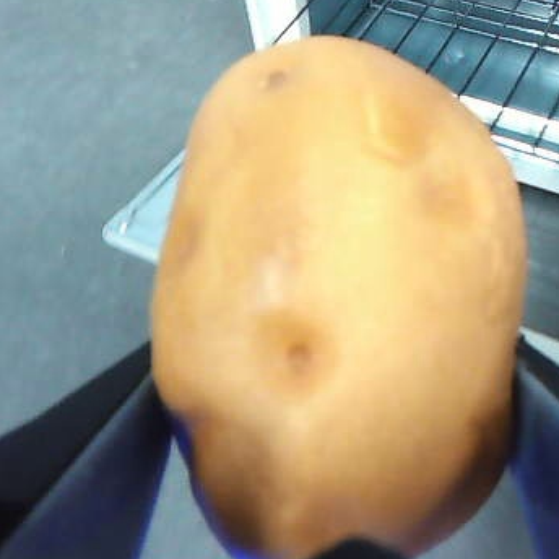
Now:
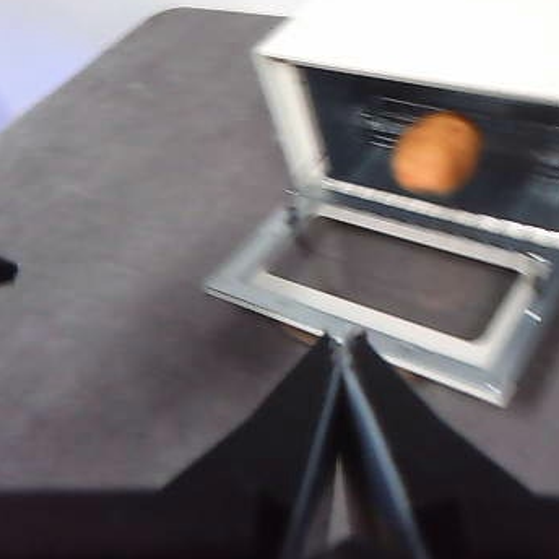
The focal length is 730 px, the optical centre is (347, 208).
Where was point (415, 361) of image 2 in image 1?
hidden
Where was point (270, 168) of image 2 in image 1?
[205, 36]
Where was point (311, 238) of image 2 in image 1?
hidden
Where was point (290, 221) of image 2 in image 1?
hidden
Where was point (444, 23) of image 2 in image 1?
out of view
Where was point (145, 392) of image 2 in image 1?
out of view
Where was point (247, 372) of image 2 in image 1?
hidden
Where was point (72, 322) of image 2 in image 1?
out of view
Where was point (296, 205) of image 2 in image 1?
hidden
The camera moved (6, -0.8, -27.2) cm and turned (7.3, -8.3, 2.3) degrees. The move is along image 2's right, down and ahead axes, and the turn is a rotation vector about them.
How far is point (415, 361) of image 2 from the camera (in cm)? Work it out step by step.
In image 1: hidden, so can't triangulate
Depth ≈ 57.3 cm
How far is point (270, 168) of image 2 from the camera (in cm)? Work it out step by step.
In image 1: (205, 36)
Lens distortion: small
Without the rotation = (205, 36) rotated by (-7.3, 8.3, -2.3) degrees = (310, 138)
Shift in x = 310 − 270 = 40 px
Pixels from centre = 310 − 347 = -37 px
Depth = (focal length × move right − pixels from centre × move ahead) ÷ shift = (730 × 6 − (-37) × (-27.2)) ÷ 40 = (4380 − 1006.4) ÷ 40 = 3373.6 ÷ 40 = 84.3 cm
